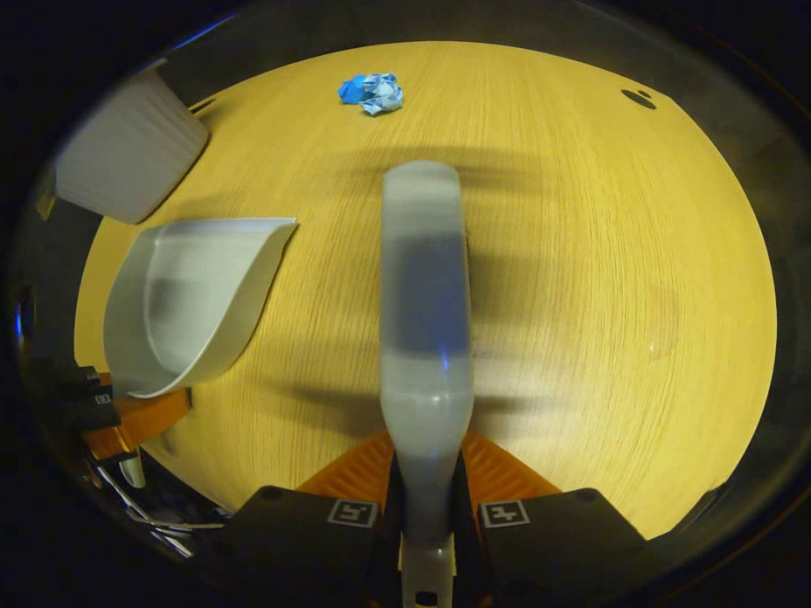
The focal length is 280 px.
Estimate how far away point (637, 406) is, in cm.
12.7
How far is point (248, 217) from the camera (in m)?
0.177
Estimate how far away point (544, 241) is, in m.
0.149
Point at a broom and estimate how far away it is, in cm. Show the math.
Position in the image: (426, 298)
Opposite edges: (381, 391), (472, 389)
Span in the image = √((472 − 381)² + (391 − 389)²) = 91 px
Physical span ≈ 3.5 cm
Depth = focal length × physical span / span in the image = 280 × 3.5 / 91 = 10.8 cm
